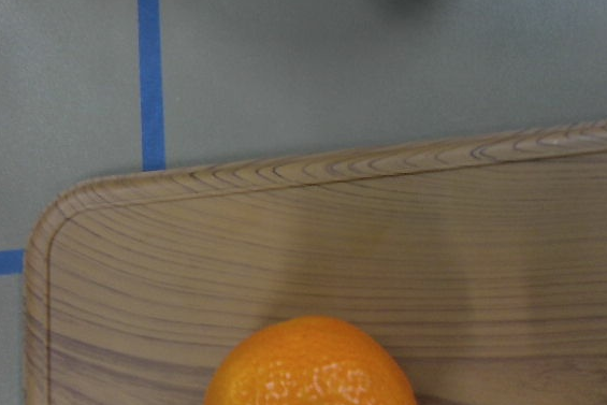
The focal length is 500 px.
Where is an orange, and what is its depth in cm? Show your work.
Position in the image: (311, 361)
Endpoints: (223, 361), (394, 361)
Span in the image = 394 - 223 = 171 px
Real span ~ 5.4 cm
Distance = focal length * real span / span in the image = 500 * 5.4 / 171 = 15.8 cm
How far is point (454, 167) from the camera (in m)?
0.207
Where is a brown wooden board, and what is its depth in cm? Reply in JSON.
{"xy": [488, 256], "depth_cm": 20.0}
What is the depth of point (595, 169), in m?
0.206
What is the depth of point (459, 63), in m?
0.227
